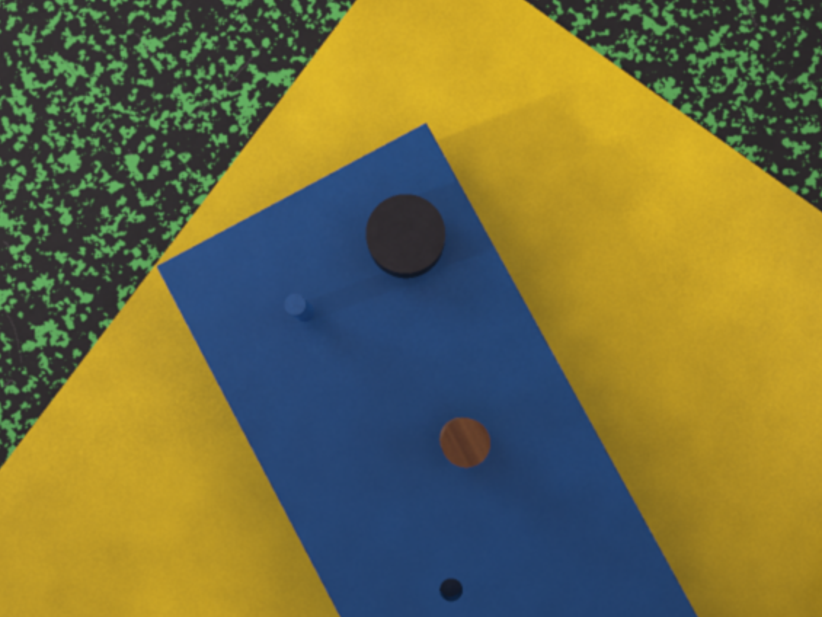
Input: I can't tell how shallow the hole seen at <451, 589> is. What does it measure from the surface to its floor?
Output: 0.007 m
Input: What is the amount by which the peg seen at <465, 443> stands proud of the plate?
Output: 0.023 m
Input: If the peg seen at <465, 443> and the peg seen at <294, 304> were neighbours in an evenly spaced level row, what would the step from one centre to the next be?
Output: 0.053 m
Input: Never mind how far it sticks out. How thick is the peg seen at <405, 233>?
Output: 0.020 m
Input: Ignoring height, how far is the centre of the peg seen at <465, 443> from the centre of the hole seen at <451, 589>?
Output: 0.039 m
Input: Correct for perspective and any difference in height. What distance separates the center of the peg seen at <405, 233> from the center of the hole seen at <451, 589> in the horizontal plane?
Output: 0.092 m
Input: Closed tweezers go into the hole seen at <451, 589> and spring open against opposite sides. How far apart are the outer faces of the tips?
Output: 0.006 m
